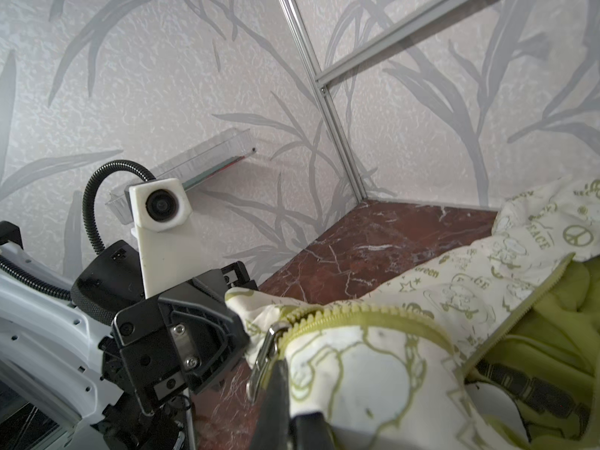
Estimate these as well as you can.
Looking through the camera, point [214, 183] is about 712 millimetres away.
The z-distance from the camera to point [283, 129] is 788 millimetres.
The distance separating point [214, 183] and point [263, 182] is roughly 147 millimetres.
In camera coordinates, point [287, 351] has a depth of 90 millimetres.
Between point [263, 182] and point [193, 335], the one closer to the camera is point [193, 335].
From point [283, 129] to point [443, 137] it is 433 millimetres.
The camera sees point [443, 137] at a depth of 607 millimetres.
